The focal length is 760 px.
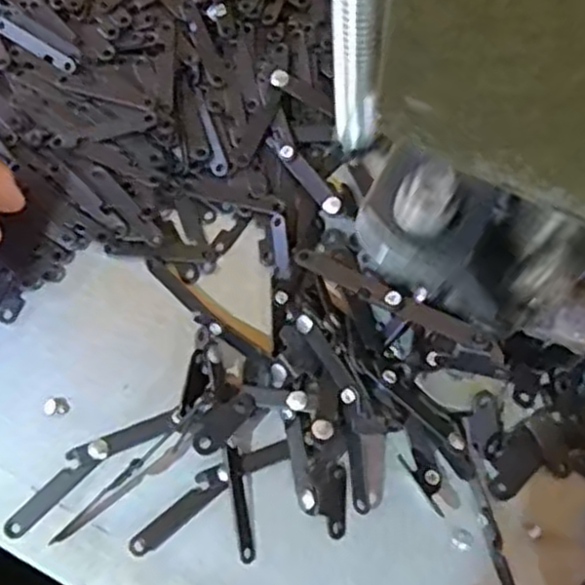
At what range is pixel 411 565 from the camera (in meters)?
0.32

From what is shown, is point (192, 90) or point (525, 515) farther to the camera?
point (192, 90)

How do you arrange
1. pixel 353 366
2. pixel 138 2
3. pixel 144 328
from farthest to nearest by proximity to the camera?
pixel 138 2 → pixel 144 328 → pixel 353 366

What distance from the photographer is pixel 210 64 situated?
15.12 inches

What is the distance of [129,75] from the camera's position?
37.9cm

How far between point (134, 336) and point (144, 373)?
18 millimetres

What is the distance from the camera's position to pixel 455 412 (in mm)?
324

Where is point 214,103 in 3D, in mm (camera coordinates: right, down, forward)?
(-39, -94, 379)

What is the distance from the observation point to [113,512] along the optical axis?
1.070ft

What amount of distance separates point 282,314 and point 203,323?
1.45 inches

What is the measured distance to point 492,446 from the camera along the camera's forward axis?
32.6cm

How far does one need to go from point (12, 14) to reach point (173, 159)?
0.12 meters

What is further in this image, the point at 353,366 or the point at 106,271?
the point at 106,271

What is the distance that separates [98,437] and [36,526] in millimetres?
43

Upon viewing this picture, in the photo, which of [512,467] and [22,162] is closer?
[512,467]

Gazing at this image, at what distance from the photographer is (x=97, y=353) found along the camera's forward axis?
0.35m

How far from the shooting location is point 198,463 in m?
0.33

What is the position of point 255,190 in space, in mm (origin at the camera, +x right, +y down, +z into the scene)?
(-18, -49, 365)

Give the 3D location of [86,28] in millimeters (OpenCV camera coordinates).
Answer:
(-105, -135, 388)

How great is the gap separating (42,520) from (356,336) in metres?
0.15

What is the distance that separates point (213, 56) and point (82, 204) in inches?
3.95

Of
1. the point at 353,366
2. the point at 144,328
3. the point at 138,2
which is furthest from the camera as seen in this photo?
the point at 138,2

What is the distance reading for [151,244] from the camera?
358 mm
